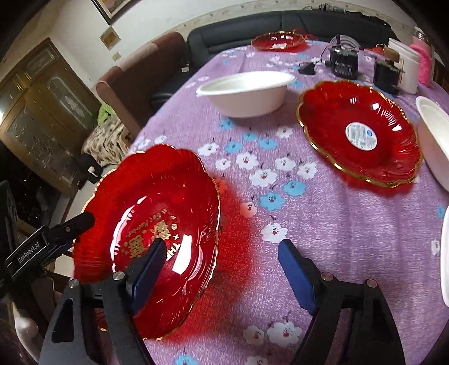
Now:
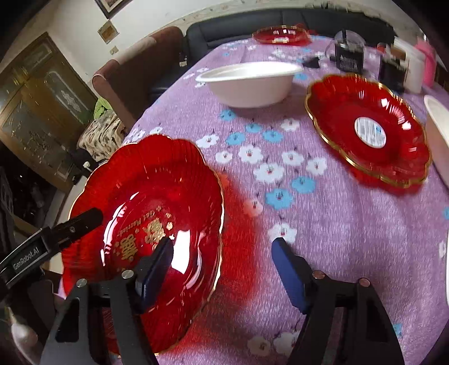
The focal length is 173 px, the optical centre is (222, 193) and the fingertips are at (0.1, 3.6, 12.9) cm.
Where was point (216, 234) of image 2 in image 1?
[214, 233]
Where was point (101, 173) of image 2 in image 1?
[110, 180]
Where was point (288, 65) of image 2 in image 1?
[283, 75]
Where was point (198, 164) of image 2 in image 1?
[198, 172]
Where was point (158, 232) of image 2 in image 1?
[164, 233]
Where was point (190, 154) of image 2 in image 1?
[192, 162]
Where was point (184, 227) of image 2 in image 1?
[187, 228]
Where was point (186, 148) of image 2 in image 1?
[188, 157]
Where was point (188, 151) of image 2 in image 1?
[190, 159]
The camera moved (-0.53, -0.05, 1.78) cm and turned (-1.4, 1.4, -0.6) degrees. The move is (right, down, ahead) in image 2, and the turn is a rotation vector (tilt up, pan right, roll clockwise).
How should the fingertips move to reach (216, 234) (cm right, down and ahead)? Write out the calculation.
Same point in image 1: (214, 233)
Lens distortion: small
Without the rotation = (214, 233) rotated by (1.4, -1.4, 0.6) degrees = (209, 229)
Disparity in x = 209 − 216 = -7 px, too small to triangulate
Depth by eye ≈ 10.0 cm
Right of the camera = (x − centre x) × depth / focal length = (216 − 222) × 10.0 / 173 = -0.3 cm
Down from the camera = (y − centre y) × depth / focal length = (234 − 193) × 10.0 / 173 = 2.4 cm
From the fingertips = (right, down, depth) − fingertips = (-0.3, 2.4, 10.0) − (0.1, 3.6, 12.9) = (-0.4, -1.2, -2.9) cm
Between the fingers? no
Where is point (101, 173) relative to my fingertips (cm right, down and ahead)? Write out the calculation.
Same point in image 1: (110, 180)
Lens distortion: too large to triangulate
Depth by eye ≈ 16.9 cm
Right of the camera ≈ -14.4 cm
Down from the camera ≈ -2.4 cm
From the fingertips = (right, down, depth) − fingertips = (-14.4, -2.4, 16.9) − (0.1, 3.6, 12.9) = (-14.5, -6.0, 4.0) cm
Between the fingers? no
